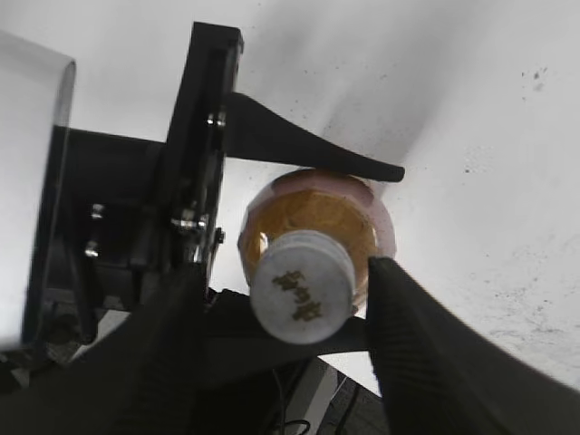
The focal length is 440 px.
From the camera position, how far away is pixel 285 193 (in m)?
0.171

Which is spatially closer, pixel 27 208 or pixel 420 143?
pixel 27 208

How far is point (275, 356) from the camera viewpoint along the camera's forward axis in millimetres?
166

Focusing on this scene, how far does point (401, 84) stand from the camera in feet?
1.027

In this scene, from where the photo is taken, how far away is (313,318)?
0.123 metres

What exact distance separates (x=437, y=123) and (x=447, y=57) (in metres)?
0.045

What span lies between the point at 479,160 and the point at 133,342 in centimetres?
28.7

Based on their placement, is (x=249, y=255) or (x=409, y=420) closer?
(x=409, y=420)

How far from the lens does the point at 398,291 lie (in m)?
0.097

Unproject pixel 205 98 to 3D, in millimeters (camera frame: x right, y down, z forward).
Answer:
(-30, -35, 154)

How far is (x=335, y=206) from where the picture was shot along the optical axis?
0.538 feet

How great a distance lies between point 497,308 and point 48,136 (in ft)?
1.054

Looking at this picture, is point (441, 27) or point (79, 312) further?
point (441, 27)

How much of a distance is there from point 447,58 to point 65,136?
27.3cm

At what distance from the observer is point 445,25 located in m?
0.303

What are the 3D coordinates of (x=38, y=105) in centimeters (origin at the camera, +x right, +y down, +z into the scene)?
(-4.9, -1.8, 8.6)

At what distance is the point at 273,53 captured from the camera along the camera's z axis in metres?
0.322

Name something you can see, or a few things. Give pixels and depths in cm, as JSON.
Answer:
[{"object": "cap", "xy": [302, 285], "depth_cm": 12.3}]
